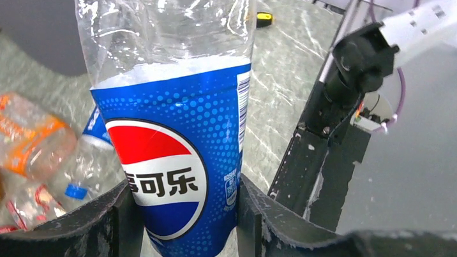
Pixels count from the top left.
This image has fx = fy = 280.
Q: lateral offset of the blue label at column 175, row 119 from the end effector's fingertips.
Around 0.3 cm left.
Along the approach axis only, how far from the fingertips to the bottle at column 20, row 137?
Close to 18.3 cm.
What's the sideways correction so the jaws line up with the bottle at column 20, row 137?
Should be 27.1 cm left.
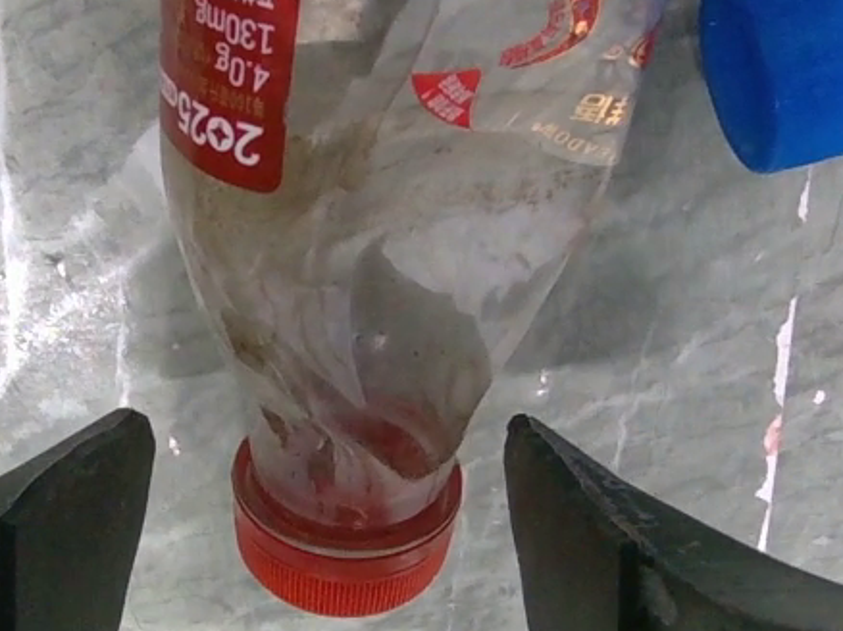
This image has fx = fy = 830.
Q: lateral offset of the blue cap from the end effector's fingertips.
Around 6.3 cm right.
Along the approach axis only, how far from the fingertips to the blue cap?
Close to 1.5 cm.
